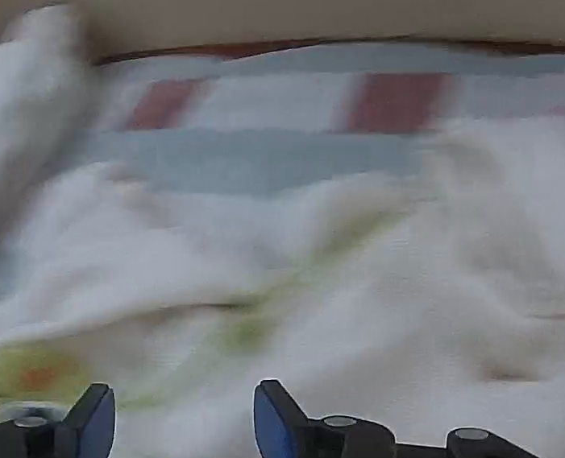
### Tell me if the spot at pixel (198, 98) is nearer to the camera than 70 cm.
yes

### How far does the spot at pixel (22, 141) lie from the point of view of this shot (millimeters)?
442 mm.

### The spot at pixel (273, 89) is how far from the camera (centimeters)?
The spot at pixel (273, 89) sits about 44.4 cm away.

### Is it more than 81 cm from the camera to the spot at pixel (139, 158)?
no

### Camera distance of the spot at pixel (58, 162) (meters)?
Somewhere near 0.481 m.

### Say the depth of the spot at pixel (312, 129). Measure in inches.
I'd estimate 15.7 in.

